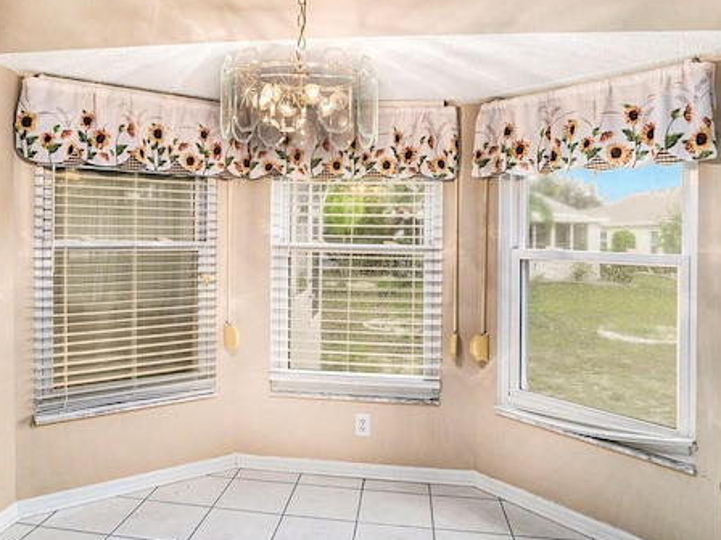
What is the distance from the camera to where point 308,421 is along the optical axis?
9.52 ft

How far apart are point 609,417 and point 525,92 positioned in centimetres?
147

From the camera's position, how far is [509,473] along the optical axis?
8.85ft

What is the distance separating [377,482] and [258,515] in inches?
25.6

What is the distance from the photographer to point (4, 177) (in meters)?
2.21

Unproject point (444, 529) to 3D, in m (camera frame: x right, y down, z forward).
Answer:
(0.36, 1.11, 2.41)

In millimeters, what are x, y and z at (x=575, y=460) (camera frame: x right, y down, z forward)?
(929, 825, 2468)

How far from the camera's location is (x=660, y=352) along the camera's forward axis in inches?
90.2

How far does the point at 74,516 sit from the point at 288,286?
4.69ft

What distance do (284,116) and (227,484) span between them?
197 centimetres

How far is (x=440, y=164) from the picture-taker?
2638 millimetres

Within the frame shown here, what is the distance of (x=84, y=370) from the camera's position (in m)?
2.50

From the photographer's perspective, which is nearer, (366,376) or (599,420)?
(599,420)

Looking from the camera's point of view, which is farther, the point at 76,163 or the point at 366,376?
the point at 366,376

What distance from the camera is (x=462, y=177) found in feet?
8.90

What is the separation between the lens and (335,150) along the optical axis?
2632mm

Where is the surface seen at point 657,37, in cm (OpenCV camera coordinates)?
(101, -80, 186)

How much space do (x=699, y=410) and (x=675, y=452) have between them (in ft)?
0.66

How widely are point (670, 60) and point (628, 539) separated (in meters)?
1.88

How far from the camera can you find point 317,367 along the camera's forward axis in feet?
9.55
